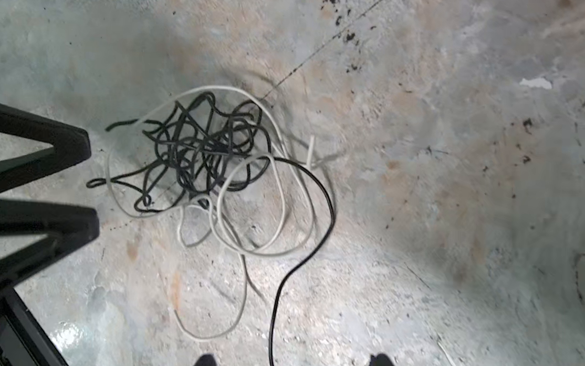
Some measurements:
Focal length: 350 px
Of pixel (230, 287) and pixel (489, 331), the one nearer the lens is pixel (489, 331).
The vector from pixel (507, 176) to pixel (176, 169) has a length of 178 mm.
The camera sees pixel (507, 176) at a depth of 152 mm.
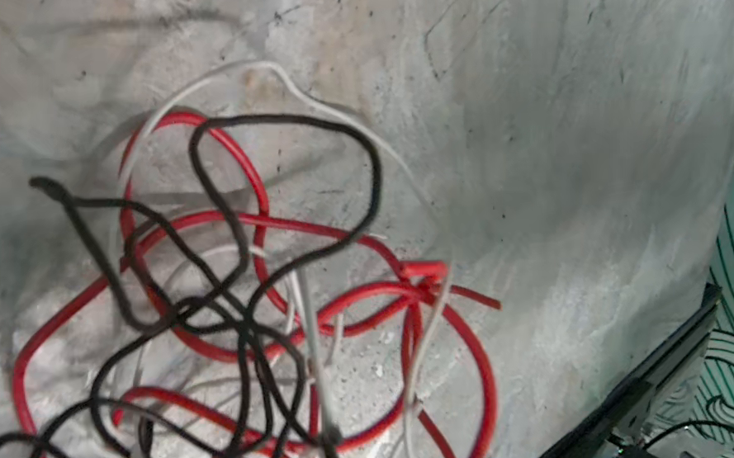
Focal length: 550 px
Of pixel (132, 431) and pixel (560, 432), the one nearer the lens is pixel (132, 431).
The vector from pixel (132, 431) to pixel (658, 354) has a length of 514 mm.
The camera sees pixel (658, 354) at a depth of 561 mm.
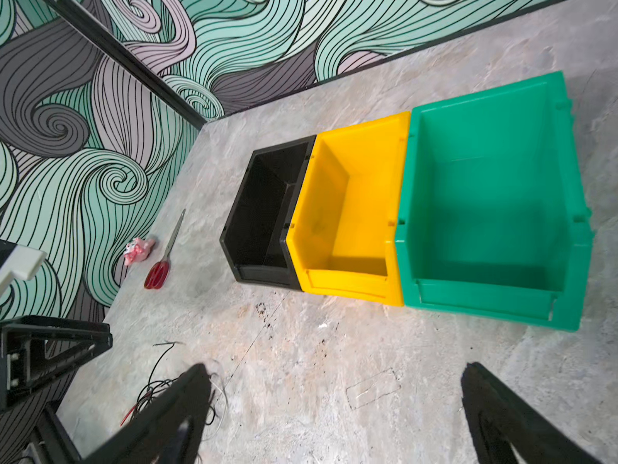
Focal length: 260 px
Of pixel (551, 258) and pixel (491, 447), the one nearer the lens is pixel (491, 447).
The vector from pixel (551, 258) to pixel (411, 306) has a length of 115 mm.
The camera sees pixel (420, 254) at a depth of 237 mm.
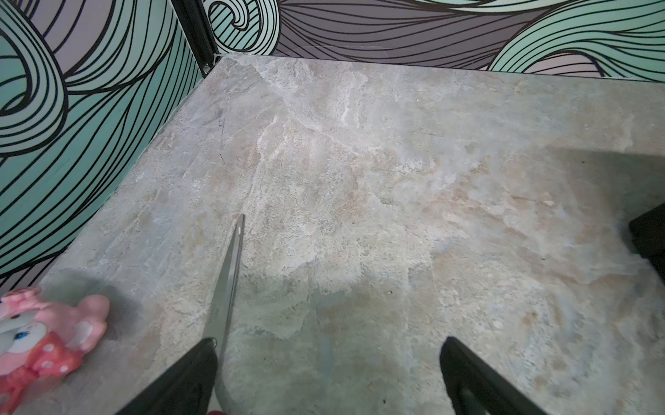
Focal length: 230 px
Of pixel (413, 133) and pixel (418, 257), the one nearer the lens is pixel (418, 257).
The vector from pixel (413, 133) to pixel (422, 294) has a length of 166 mm.
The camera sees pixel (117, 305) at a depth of 162 mm.
